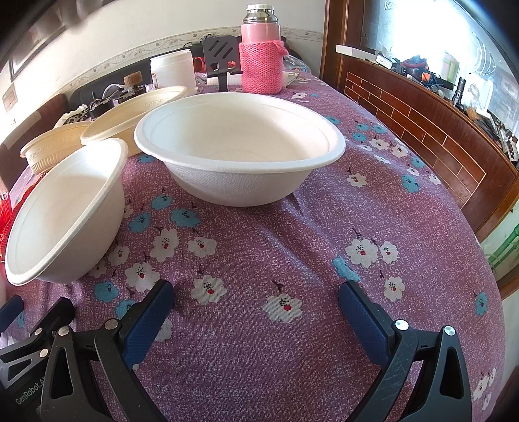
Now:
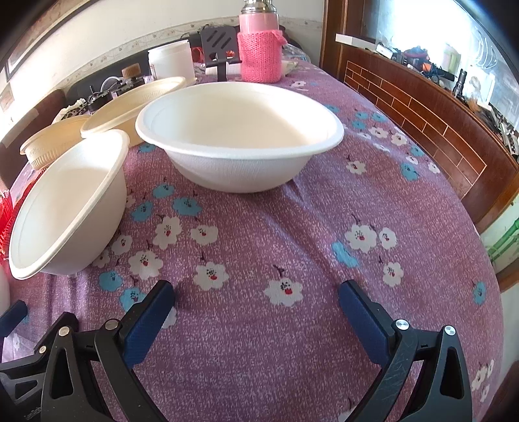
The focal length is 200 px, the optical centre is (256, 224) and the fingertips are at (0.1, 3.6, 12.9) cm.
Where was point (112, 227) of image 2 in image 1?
[109, 237]
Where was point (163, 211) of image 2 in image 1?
[161, 223]
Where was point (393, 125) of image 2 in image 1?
[393, 137]
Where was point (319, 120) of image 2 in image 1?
[320, 133]
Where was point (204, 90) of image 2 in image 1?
[204, 100]
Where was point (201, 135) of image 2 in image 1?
[200, 147]
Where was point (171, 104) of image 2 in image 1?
[170, 113]
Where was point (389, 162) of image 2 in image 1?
[390, 175]
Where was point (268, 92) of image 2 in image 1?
[269, 103]
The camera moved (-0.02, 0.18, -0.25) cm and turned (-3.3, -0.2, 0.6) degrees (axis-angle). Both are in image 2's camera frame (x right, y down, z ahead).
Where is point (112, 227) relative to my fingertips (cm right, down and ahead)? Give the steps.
Same point in image 1: (109, 237)
Lens distortion: too large to triangulate
Depth ≈ 12.0 cm
Right of the camera ≈ -10.7 cm
Down from the camera ≈ 0.2 cm
From the fingertips = (right, down, depth) - fingertips = (-10.7, 0.2, 12.0) - (0.1, 3.6, 12.9) = (-10.8, -3.4, -0.9) cm
Between the fingers? no
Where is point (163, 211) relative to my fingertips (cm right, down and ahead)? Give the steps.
Same point in image 1: (161, 223)
Lens distortion: small
Without the rotation = (161, 223) rotated by (3.3, 0.2, -0.6) degrees = (162, 212)
Parallax in x = 162 - 163 = -1 px, too small to triangulate
Depth ≈ 14.5 cm
Right of the camera ≈ -7.3 cm
Down from the camera ≈ -1.0 cm
From the fingertips = (right, down, depth) - fingertips = (-7.3, -1.0, 14.5) - (0.1, 3.6, 12.9) = (-7.4, -4.6, 1.6) cm
Between the fingers? no
